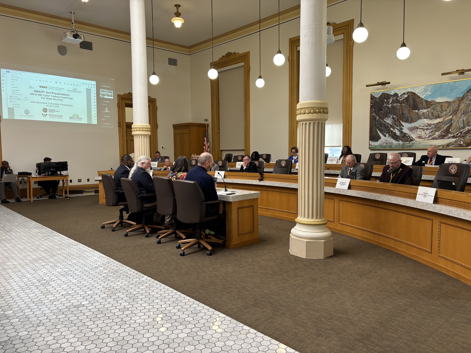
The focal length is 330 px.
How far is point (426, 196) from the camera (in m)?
3.445
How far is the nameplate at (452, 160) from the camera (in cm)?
600.0
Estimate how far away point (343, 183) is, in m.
4.723
